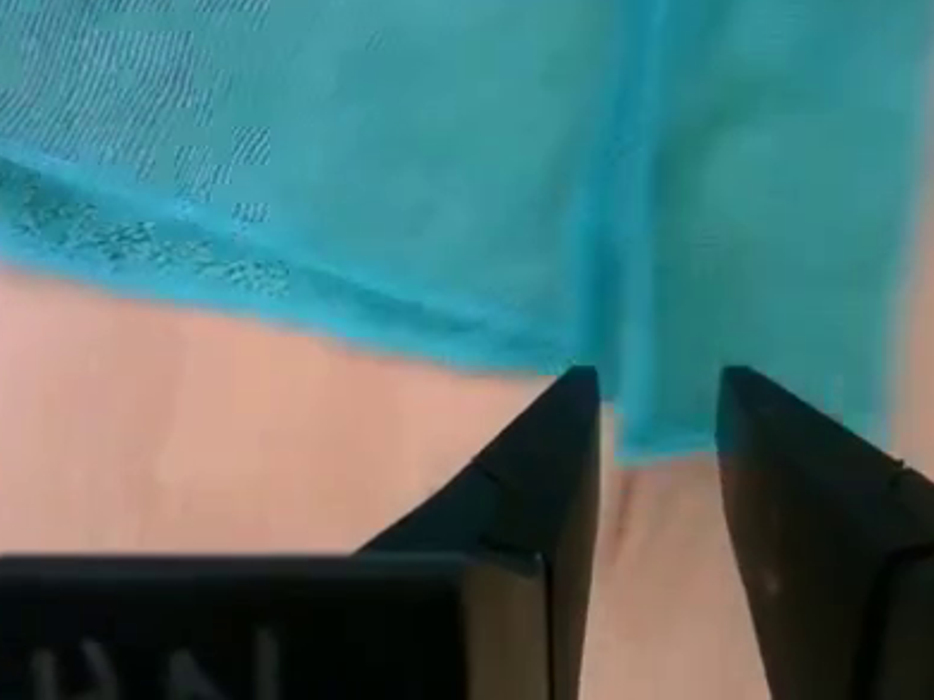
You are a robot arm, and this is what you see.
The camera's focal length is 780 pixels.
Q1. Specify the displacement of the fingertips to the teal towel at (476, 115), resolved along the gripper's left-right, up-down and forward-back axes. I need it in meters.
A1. left 0.032 m; up 0.032 m; forward 0.067 m

